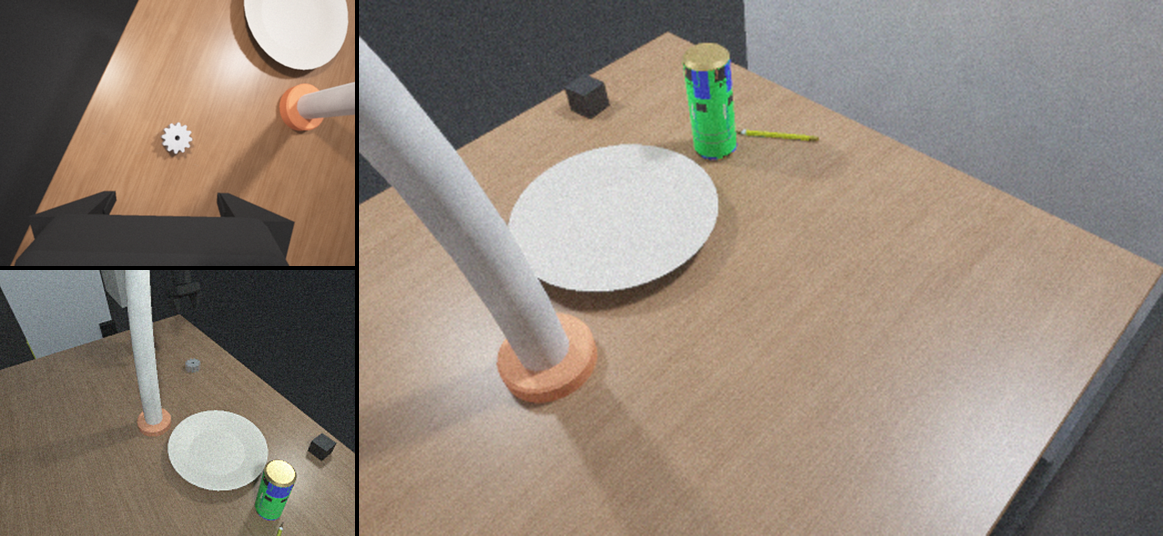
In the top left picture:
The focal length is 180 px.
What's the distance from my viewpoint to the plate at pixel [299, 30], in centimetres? 37.2
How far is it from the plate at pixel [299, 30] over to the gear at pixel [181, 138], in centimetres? 33.1
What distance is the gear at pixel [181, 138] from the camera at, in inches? 11.7
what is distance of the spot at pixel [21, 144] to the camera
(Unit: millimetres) 916
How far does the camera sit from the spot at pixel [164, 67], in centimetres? 31.9
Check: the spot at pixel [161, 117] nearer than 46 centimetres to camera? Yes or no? Yes
